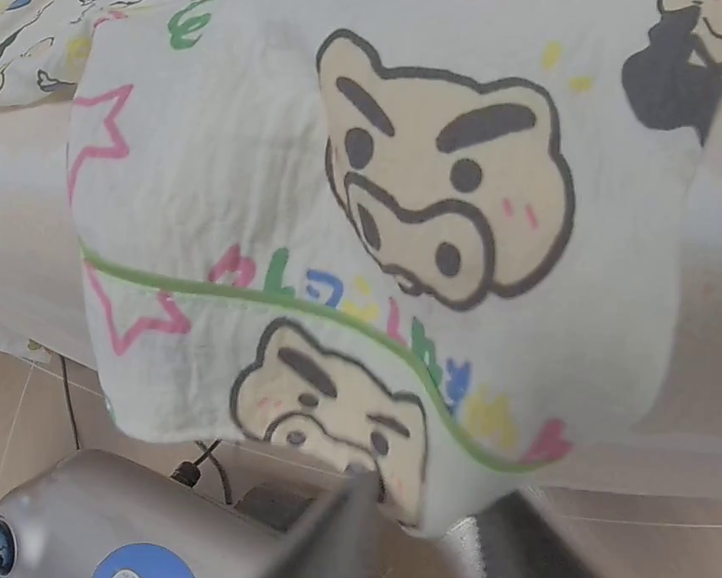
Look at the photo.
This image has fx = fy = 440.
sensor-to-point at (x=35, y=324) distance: 8.6 in
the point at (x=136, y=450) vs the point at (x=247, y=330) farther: the point at (x=136, y=450)
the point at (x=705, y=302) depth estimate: 2.6 in
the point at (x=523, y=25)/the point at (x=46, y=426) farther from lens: the point at (x=46, y=426)
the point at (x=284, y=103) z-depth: 3.1 in
